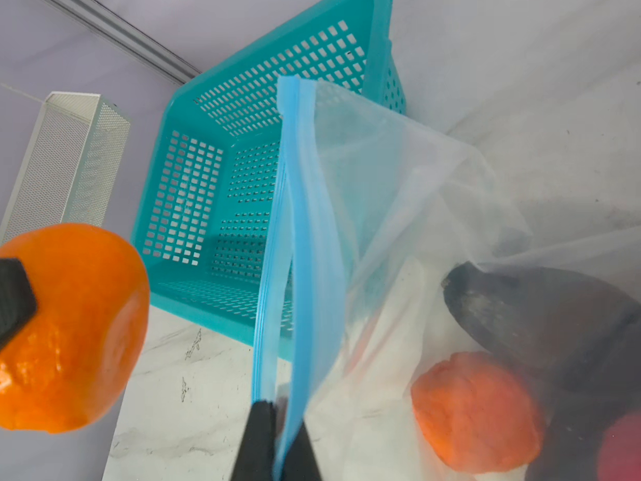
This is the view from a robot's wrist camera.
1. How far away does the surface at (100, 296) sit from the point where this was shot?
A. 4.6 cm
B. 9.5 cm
B
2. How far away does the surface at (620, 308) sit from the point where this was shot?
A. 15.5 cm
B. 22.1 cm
B
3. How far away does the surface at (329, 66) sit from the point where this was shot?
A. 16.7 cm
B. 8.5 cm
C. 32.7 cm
C
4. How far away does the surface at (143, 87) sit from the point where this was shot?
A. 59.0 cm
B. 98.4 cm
A
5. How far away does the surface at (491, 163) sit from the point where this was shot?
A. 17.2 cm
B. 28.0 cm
B
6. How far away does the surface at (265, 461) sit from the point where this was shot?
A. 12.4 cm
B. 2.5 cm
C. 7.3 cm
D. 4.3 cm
C
